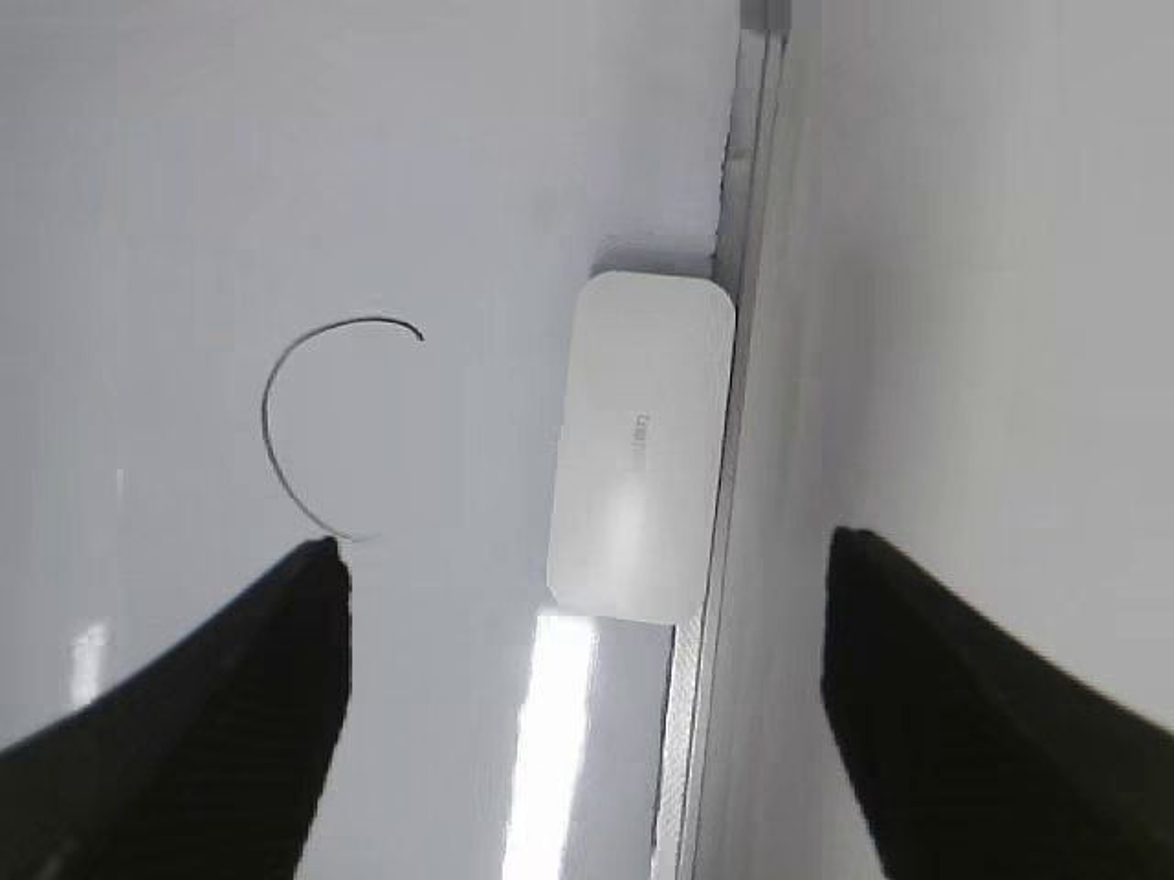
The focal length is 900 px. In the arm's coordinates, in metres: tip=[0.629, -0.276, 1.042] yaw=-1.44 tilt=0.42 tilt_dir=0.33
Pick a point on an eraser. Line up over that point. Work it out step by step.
Eraser: pixel (637, 442)
Where the gripper would land: (624, 459)
Gap right in the picture ~ 0.005 m
Gap up in the picture ~ 0.007 m
Picture right, in the arm's axes = (cos(yaw), sin(yaw)) = (cos(-1.44), sin(-1.44)) = (0.130, -0.991)
Picture up, in the arm's axes = (-sin(yaw), cos(yaw)) = (0.991, 0.130)
Move = gap right * picture right + gap up * picture up = 0.005 * (0.130, -0.991) + 0.007 * (0.991, 0.130) = (0.008, -0.004) m
Goal = tip + move = (0.629, -0.276) + (0.008, -0.004) = (0.637, -0.280) m
Length of the move = sqrt(0.008**2 + (-0.004)**2) = 0.009 m
Lined up before moving (within 0.02 m)? 0.009 < 0.02, so yes
